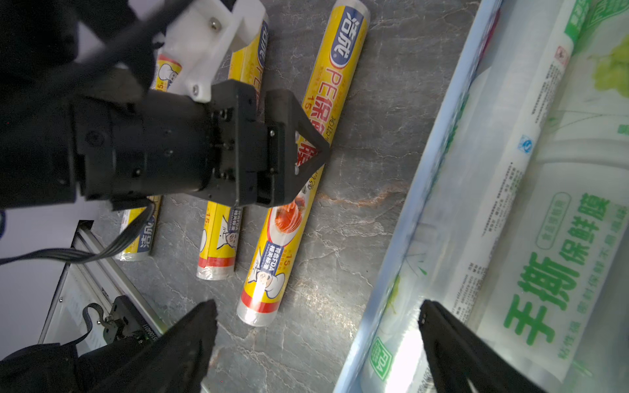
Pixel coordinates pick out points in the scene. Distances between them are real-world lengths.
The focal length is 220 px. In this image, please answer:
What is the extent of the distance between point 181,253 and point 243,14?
0.974 ft

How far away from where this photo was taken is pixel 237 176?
0.123 metres

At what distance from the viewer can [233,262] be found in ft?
0.834

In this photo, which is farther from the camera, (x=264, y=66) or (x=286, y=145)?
(x=264, y=66)

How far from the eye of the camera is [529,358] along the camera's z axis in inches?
4.67

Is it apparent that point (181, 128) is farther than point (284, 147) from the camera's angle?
No

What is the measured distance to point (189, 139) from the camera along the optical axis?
12.0 centimetres

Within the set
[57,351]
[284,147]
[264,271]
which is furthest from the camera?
[57,351]

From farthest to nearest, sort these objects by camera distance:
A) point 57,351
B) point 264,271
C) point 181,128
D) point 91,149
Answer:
point 57,351 > point 264,271 > point 181,128 > point 91,149

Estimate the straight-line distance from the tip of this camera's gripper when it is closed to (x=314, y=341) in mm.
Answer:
149

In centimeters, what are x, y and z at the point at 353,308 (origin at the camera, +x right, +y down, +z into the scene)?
(3.6, 10.1, 20.4)

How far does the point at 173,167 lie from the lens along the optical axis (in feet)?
0.382

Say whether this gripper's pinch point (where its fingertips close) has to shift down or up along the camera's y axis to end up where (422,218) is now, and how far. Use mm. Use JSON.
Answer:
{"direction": "up", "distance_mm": 33}

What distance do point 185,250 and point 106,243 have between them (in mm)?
215

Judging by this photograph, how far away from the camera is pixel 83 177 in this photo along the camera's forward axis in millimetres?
95

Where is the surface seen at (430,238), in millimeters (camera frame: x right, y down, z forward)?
(78, 30, 149)

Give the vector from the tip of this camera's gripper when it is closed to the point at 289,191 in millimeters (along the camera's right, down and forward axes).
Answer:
(-18, -51, 51)

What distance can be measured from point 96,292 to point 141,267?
0.446 feet

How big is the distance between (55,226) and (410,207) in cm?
62.6

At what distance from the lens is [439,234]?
0.147 metres

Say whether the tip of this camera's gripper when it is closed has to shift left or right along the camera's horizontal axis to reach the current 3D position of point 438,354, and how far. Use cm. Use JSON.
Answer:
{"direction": "right", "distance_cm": 4.6}

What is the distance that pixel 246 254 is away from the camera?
265 millimetres

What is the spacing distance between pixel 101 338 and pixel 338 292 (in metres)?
0.421

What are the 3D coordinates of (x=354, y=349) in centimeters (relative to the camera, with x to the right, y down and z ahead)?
(2.2, 8.3, 12.4)

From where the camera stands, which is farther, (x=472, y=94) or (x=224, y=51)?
(x=472, y=94)

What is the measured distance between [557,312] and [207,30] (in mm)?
238

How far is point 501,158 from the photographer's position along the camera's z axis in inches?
5.39
